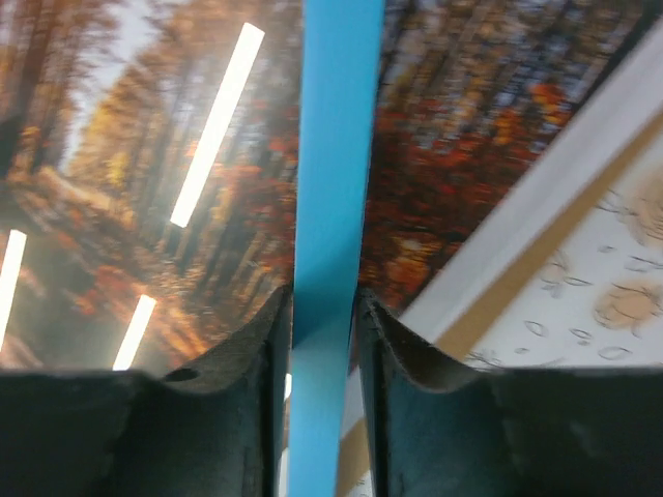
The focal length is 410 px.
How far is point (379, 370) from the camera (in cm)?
8.2
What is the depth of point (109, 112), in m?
0.14
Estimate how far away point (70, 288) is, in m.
0.18
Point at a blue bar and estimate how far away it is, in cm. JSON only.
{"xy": [342, 28], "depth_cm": 10.3}
